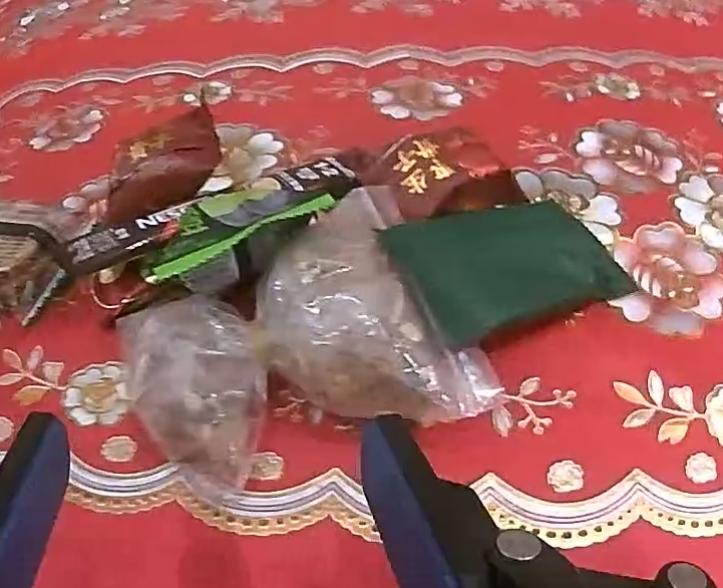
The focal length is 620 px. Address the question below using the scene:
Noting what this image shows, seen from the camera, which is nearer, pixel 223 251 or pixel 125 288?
pixel 223 251

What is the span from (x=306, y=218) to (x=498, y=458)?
0.101 meters

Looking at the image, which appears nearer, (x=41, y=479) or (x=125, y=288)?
(x=41, y=479)

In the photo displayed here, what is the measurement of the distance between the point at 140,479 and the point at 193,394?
3.9cm

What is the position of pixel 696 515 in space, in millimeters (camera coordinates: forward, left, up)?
(171, -113, -70)

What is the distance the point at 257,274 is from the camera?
0.685 ft

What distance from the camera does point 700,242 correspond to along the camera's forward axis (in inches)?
9.50

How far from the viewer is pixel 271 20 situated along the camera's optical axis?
0.387 metres

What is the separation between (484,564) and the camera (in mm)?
80

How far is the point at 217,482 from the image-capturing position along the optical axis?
18.7cm

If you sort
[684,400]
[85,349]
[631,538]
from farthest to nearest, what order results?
1. [85,349]
2. [684,400]
3. [631,538]

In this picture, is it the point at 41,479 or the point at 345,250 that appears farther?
the point at 345,250

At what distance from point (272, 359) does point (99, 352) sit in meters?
0.077

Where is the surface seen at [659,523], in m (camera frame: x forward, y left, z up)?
(0.171, -0.098, -0.071)

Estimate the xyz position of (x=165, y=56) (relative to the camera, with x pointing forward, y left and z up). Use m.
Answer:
(0.366, 0.122, 0.155)

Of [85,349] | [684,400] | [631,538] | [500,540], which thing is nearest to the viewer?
[500,540]

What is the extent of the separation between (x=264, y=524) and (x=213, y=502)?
0.060 feet

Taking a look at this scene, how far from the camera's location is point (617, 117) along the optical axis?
0.297 metres

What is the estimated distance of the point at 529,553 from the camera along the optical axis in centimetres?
8.1

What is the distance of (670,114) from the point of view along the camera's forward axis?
0.298 metres

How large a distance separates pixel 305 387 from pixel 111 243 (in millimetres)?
97

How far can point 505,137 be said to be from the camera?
0.953 feet

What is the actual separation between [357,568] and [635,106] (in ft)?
0.879
